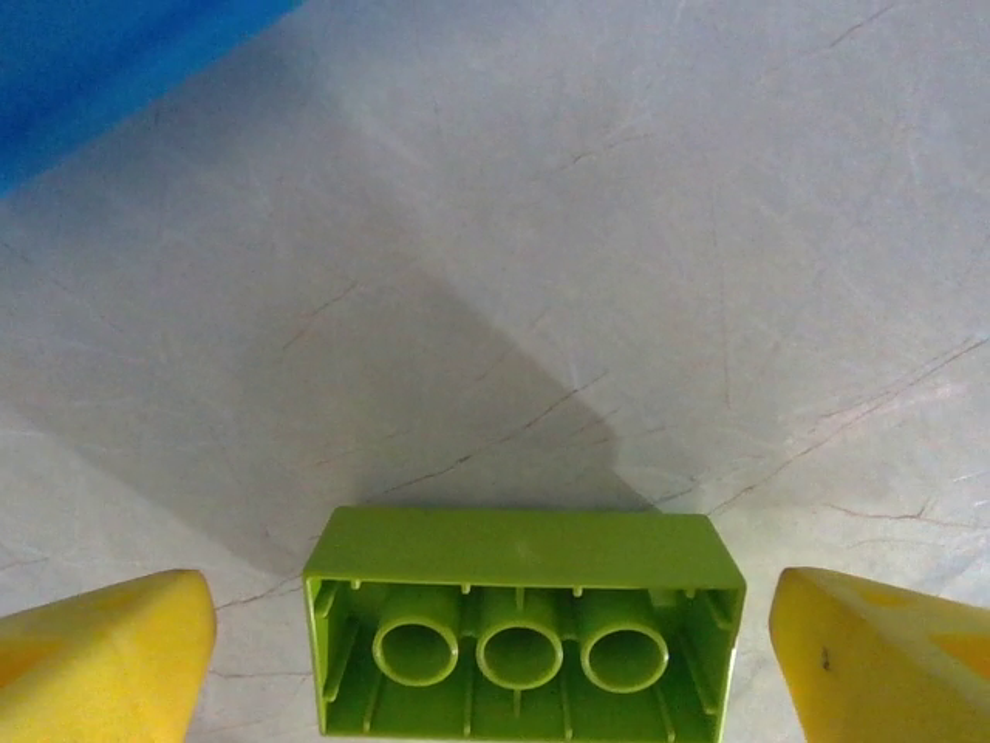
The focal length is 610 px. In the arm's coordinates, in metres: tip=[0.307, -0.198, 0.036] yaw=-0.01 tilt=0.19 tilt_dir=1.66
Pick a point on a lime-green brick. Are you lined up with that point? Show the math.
Lime-green brick: at (523, 550)
Where the gripper would land: (491, 603)
Offset right in the picture ≈ 0.006 m
Offset up in the picture ≈ 0.007 m
Picture right, in the arm's axes = (cos(yaw), sin(yaw)) = (cos(-0.01), sin(-0.01)) = (1.000, -0.010)
Picture up, in the arm's axes = (-sin(yaw), cos(yaw)) = (0.010, 1.000)
Move = offset right × picture right + offset up × picture up = 0.006 × (1.000, -0.010) + 0.007 × (0.010, 1.000) = (0.006, 0.007) m
Target = tip + move = (0.307, -0.198) + (0.006, 0.007) = (0.313, -0.191) m
Distance to move = √(0.006² + 0.007²) = 0.009 m
Lined up (within 0.02 m)? 0.009 < 0.02, so yes
